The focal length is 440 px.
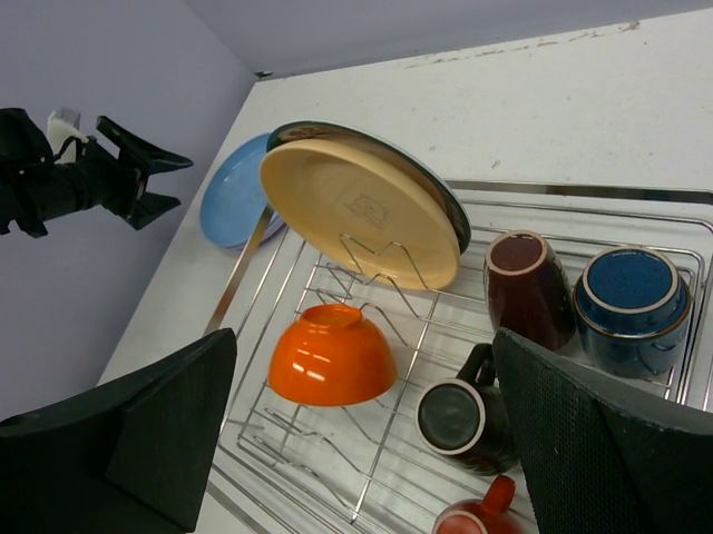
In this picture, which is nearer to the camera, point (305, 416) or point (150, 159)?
point (305, 416)

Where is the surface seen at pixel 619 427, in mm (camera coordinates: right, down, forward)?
(43, 26, 73)

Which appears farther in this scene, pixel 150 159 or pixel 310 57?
pixel 310 57

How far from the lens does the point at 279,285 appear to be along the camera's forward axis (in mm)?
579

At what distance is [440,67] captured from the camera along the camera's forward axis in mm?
585

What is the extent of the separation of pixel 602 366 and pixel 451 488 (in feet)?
0.51

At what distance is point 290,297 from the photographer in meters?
0.56

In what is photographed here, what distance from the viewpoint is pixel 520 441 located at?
0.12 m

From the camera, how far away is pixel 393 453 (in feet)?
1.28

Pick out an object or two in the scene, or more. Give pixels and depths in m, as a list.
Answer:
- dish rack [265,421]: 0.495 m
- upright yellow plate [362,206]: 0.395 m
- dark-rimmed plate [334,130]: 0.311 m
- upturned orange bowl [331,357]: 0.349 m

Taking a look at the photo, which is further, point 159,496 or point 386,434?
point 386,434

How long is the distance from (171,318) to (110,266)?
0.17m

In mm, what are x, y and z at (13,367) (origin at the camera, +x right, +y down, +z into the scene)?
(-541, 145, 666)

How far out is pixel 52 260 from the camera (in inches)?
26.78

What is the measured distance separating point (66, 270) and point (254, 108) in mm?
426

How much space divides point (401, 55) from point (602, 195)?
400mm

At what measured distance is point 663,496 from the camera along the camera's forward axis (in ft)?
0.21

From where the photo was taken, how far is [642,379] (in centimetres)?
31.7
